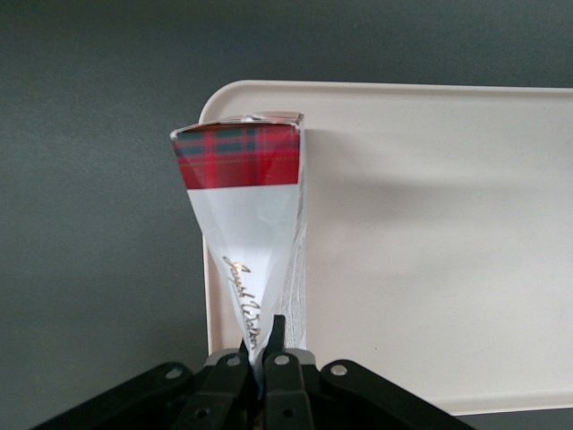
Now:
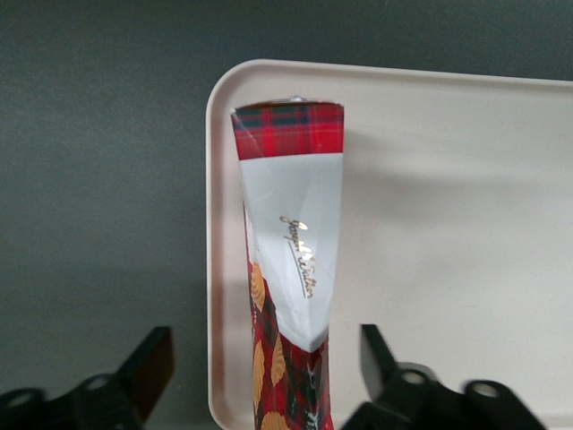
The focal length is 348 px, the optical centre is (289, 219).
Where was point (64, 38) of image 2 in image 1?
[69, 69]
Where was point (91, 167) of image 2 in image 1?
[96, 182]
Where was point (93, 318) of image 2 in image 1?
[101, 322]
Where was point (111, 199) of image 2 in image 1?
[115, 211]
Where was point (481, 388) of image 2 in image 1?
on the gripper
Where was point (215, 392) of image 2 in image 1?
hidden
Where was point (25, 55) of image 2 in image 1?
[35, 86]
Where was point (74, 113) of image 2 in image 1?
[79, 135]
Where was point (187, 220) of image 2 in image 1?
[185, 228]
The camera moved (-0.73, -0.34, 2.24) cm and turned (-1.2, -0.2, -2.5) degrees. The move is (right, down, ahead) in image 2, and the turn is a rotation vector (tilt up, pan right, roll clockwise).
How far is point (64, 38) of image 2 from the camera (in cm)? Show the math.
In image 1: (69, 69)
Lens distortion: small
With the camera's turn undone = (69, 69) rotated by (1.2, 0.2, 2.5) degrees = (76, 51)
Shift in y = 51 - 38 = 13 px
Pixels from centre = 51 - 219 = -168 px
Depth = (focal length * move down - pixels from centre * move ahead) / shift = (348 * (-0.34) - (-168) * 2.24) / 13 = (-118.32 - (-376.32)) / 13 = 258 / 13 = 19.8 cm
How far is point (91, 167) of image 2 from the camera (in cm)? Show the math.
In image 1: (96, 182)
Lens distortion: small
With the camera's turn undone = (96, 182) rotated by (1.2, 0.2, 2.5) degrees = (99, 166)
Shift in x = 99 - 91 = 8 px, too small to triangulate
Estimated depth ~ 21.9 cm
